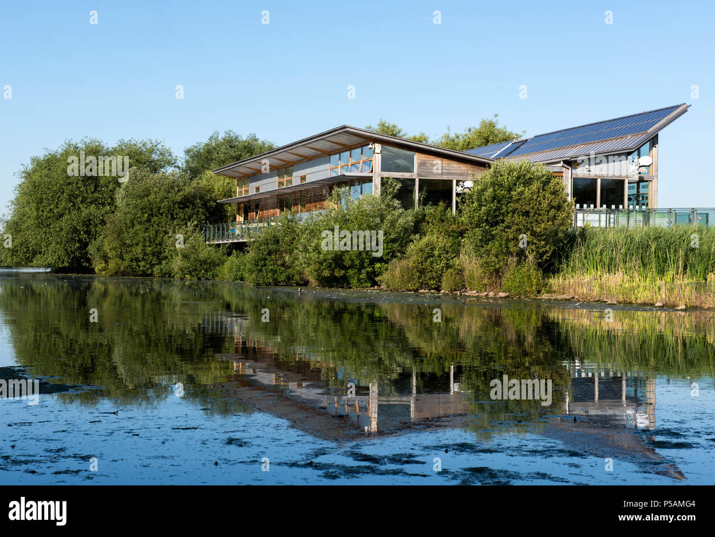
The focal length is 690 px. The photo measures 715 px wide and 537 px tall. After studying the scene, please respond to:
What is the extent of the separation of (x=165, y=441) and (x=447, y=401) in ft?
10.3

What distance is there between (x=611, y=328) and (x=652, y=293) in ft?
28.9

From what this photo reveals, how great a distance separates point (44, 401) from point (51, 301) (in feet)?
62.4

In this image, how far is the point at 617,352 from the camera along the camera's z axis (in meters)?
11.7

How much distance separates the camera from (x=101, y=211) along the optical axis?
62942 millimetres

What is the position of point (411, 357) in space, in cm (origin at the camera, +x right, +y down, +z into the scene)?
(85, 140, 1091)

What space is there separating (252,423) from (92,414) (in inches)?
66.0

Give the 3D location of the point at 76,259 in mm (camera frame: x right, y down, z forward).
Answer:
(-26574, -815, 65230)

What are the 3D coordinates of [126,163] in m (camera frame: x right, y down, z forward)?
(-20.69, -9.45, 61.78)

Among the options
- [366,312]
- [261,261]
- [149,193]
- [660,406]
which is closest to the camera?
[660,406]

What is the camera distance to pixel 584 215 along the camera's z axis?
3415cm

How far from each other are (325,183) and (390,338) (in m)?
31.4

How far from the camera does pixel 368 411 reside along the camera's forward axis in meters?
7.06

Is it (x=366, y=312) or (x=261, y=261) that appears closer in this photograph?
(x=366, y=312)

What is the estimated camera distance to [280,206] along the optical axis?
5399cm

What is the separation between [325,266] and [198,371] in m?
24.8

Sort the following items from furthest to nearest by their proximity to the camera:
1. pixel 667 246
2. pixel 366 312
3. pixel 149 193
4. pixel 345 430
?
1. pixel 149 193
2. pixel 667 246
3. pixel 366 312
4. pixel 345 430

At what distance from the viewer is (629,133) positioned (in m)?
41.8

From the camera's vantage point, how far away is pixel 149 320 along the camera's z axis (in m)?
17.1

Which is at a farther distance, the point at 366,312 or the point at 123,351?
the point at 366,312

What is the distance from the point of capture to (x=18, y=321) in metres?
16.8

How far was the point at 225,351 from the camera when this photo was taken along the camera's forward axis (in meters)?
11.5
